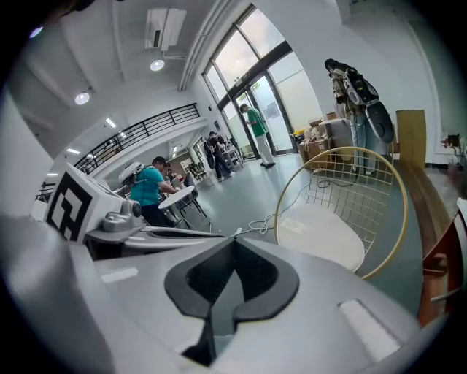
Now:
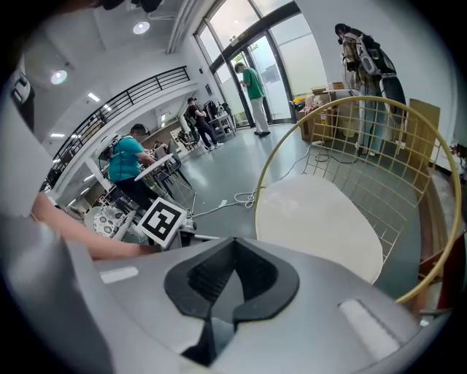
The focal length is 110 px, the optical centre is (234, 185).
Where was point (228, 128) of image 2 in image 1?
[236, 161]
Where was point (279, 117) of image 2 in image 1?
[282, 148]
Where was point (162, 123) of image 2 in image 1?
[173, 153]
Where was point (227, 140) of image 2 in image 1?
[235, 171]
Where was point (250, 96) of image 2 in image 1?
[255, 132]
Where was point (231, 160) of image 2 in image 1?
[242, 190]
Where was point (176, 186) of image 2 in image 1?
[192, 214]
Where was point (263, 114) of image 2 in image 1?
[267, 147]
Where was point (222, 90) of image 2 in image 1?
[229, 125]
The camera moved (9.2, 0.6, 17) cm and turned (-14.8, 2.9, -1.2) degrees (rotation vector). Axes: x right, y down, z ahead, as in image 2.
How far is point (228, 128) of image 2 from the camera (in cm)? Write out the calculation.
In image 1: (236, 161)
Lens distortion: small
Corrected for the turn = (236, 161) rotated by (14.8, -2.9, 1.2) degrees = (231, 129)
Parallax in x = 231 - 228 = 3 px, too small to triangulate
Depth by eye ≈ 339.0 cm
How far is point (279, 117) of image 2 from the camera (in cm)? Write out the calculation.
In image 1: (282, 148)
Lens distortion: too large to triangulate
Depth by eye ≈ 260.3 cm
